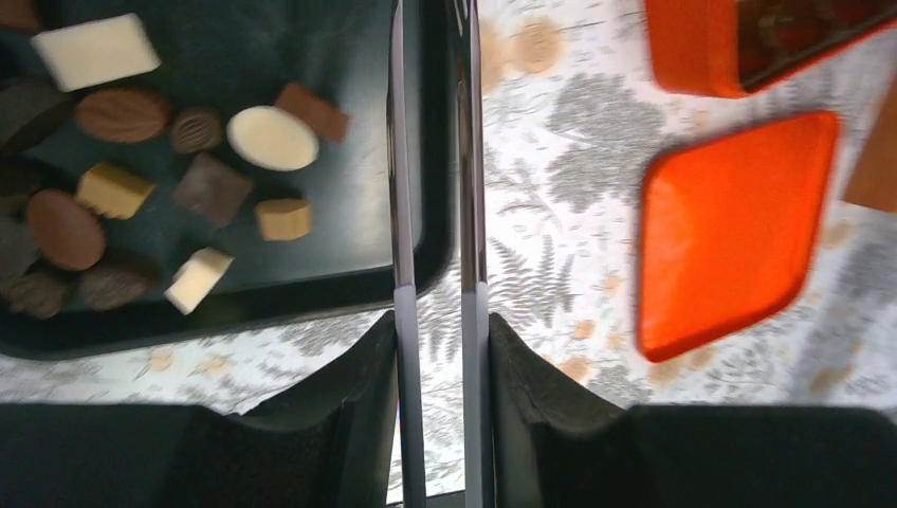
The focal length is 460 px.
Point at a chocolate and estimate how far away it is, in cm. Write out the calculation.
Location: (213, 189)
Edge pixels: (199, 213), (227, 166)
Span in the image = sqrt((227 - 199)^2 + (213 - 166)^2) = 55 px
Physical span ≈ 2.7 cm
Depth = focal length * physical span / span in the image = 460 * 2.7 / 55 = 22.6 cm
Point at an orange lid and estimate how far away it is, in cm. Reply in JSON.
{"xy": [736, 189], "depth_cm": 35.2}
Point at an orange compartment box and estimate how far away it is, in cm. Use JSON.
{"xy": [730, 44], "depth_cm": 23.6}
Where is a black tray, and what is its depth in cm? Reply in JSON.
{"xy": [238, 47], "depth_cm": 21.2}
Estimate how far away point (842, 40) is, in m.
0.263
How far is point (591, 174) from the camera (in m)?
0.306
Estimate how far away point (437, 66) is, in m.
0.234
